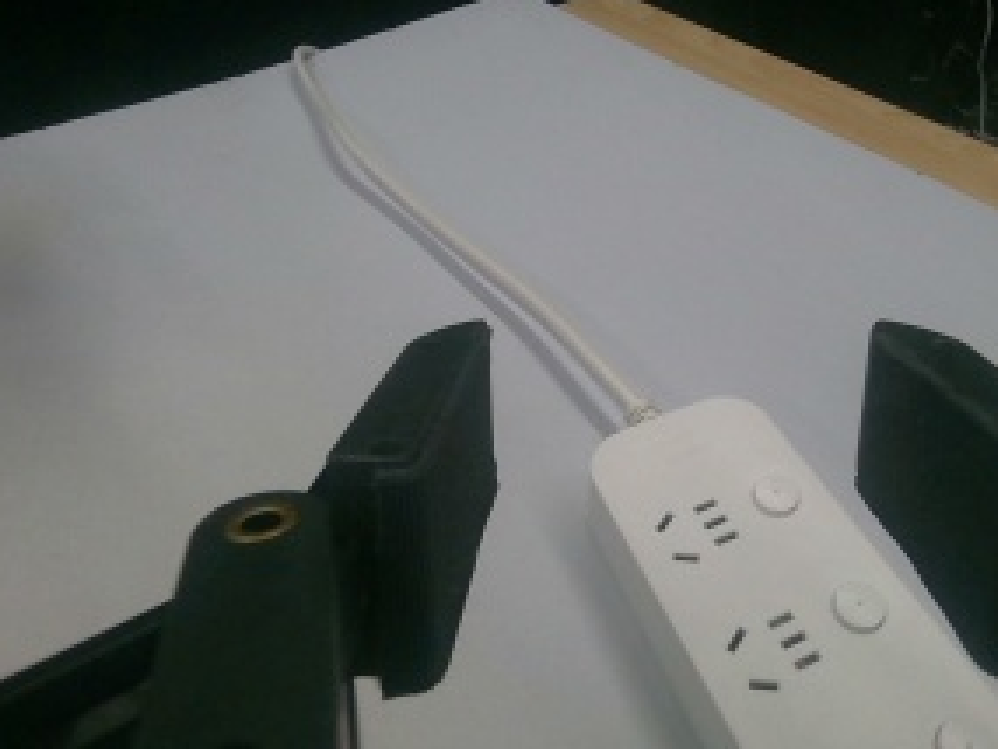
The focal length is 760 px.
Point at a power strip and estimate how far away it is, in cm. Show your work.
Position in the image: (810, 656)
Opposite edges: (683, 705), (873, 546)
Span in the image = sqrt((873 - 683)^2 + (705 - 546)^2) = 248 px
Actual span ≈ 7.3 cm
Depth = focal length * actual span / span in the image = 760 * 7.3 / 248 = 22.4 cm
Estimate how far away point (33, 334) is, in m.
0.347
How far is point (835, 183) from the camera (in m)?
0.435
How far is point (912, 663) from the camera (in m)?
0.203
